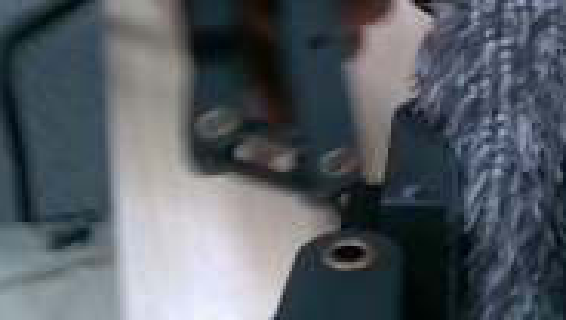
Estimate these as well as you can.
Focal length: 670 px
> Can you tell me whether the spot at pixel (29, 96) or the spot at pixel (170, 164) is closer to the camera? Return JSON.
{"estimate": "spot at pixel (170, 164)"}
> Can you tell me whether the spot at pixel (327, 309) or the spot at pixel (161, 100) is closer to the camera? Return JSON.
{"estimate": "spot at pixel (327, 309)"}
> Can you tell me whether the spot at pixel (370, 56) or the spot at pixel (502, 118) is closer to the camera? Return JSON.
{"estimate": "spot at pixel (502, 118)"}
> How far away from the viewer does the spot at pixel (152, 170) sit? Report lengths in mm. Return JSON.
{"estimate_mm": 269}
